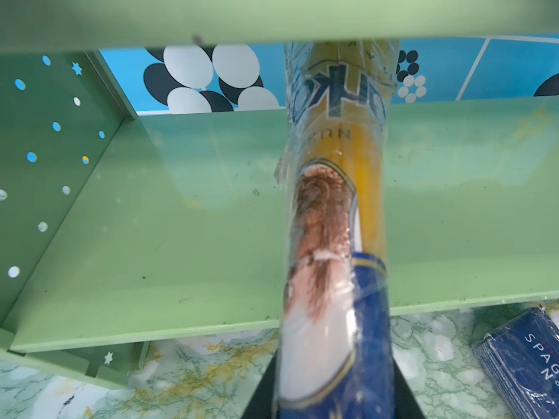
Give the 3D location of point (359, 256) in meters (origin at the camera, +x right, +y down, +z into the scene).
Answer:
(0.020, 0.011, 0.067)

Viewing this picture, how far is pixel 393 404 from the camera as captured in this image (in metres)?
0.060

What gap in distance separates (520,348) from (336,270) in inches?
9.86

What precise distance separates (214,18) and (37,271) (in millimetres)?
218

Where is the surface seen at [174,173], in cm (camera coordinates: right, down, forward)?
(-8.2, -2.9, 24.7)

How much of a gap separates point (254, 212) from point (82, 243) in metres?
0.114

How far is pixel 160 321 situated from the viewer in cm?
17.4

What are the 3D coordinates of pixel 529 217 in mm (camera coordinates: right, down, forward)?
(178, 6, 172)

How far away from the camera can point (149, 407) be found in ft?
0.876

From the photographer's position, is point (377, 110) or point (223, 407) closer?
point (377, 110)

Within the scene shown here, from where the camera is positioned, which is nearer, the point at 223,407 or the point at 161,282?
the point at 161,282

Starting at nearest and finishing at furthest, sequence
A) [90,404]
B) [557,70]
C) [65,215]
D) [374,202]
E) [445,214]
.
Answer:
[374,202]
[445,214]
[65,215]
[90,404]
[557,70]

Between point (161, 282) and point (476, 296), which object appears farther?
point (161, 282)

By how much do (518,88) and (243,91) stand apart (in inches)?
14.59

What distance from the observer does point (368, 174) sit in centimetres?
7.7

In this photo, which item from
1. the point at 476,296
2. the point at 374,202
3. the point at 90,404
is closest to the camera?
the point at 374,202

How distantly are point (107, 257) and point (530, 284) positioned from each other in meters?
0.267

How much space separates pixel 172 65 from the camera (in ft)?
1.199

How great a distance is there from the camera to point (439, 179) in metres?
0.203

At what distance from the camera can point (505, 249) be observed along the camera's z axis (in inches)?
6.37

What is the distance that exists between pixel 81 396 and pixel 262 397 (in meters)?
0.285

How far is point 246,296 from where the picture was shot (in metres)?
0.174

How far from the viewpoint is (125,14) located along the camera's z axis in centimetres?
5.1
